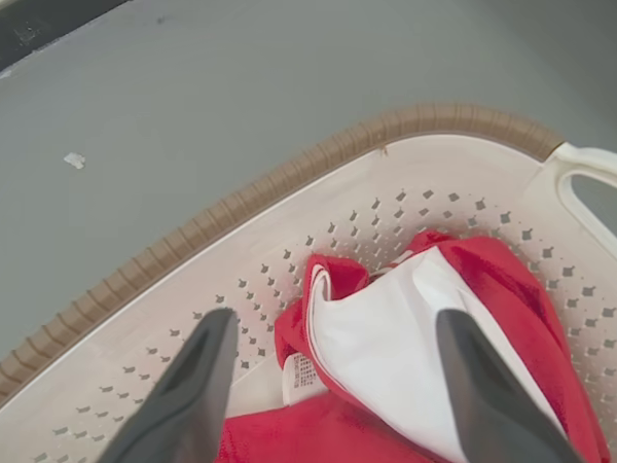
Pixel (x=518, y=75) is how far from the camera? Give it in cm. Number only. 40.4
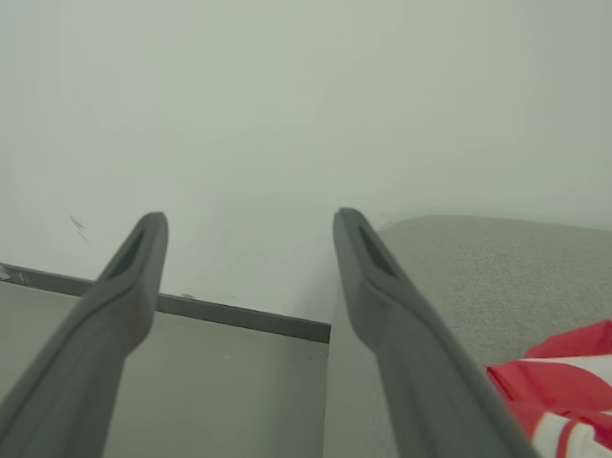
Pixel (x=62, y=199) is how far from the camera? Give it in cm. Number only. 60.1
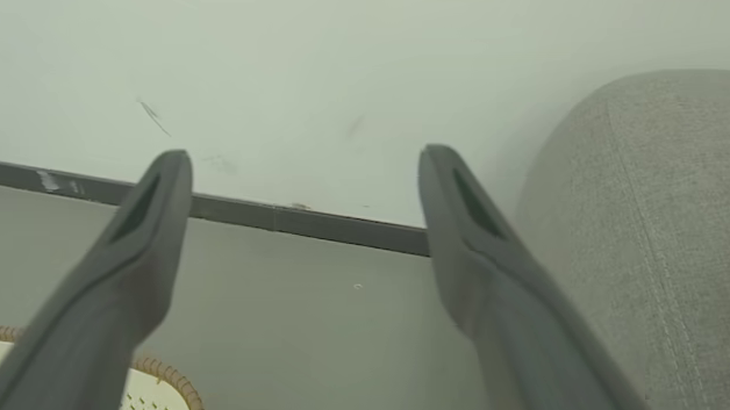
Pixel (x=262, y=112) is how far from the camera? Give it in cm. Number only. 62.3
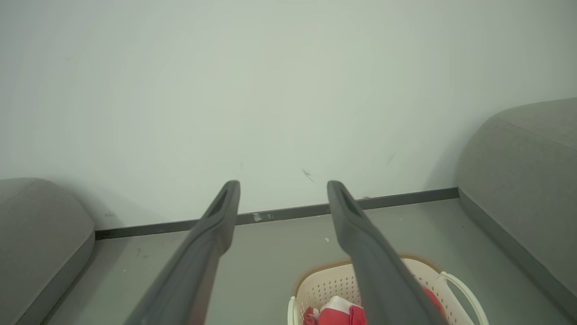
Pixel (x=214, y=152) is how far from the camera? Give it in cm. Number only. 64.6
